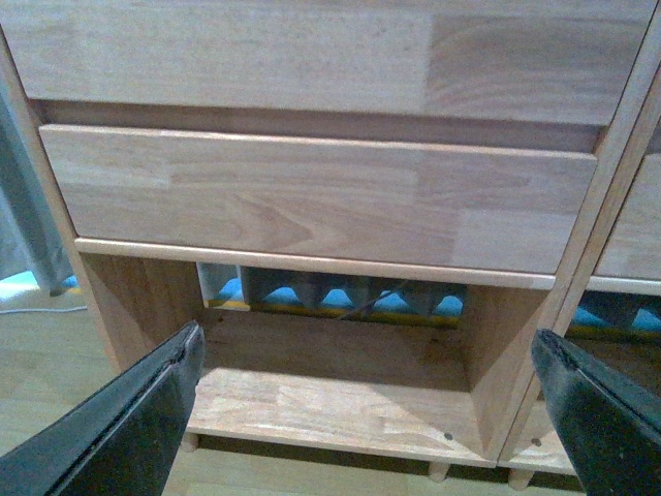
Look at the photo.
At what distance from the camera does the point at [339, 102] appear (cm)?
37.0 cm.
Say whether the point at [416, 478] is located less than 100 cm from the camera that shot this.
Yep.
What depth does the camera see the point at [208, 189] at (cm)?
43.7 cm.
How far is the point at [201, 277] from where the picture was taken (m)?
0.893 m.
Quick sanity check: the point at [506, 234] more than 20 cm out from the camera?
Yep.
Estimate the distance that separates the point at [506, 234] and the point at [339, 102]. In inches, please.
8.4 in.
